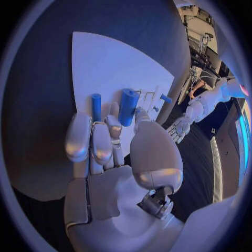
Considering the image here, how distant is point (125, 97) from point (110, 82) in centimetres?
3.3

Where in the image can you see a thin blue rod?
[96, 108]

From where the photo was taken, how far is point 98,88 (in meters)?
0.10

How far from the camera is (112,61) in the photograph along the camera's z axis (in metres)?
0.09

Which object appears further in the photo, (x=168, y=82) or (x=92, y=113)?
(x=168, y=82)

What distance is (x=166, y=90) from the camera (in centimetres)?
27.5

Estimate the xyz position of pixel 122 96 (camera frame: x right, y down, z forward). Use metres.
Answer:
(-0.005, -0.044, 0.129)

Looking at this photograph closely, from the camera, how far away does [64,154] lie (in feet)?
0.37

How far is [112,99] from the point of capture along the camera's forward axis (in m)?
0.13

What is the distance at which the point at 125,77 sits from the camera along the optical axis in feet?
0.40

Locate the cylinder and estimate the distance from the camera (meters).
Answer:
(128, 106), 0.129 meters

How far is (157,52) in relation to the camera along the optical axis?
0.433 feet

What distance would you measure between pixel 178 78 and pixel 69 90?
52.2cm

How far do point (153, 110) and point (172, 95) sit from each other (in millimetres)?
266

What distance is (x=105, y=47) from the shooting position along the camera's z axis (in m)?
0.07

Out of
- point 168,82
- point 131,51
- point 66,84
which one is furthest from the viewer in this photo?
point 168,82

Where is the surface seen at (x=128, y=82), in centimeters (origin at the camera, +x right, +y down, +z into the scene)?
(0.9, -6.9, 13.3)

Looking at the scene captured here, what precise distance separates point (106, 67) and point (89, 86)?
1.34 inches
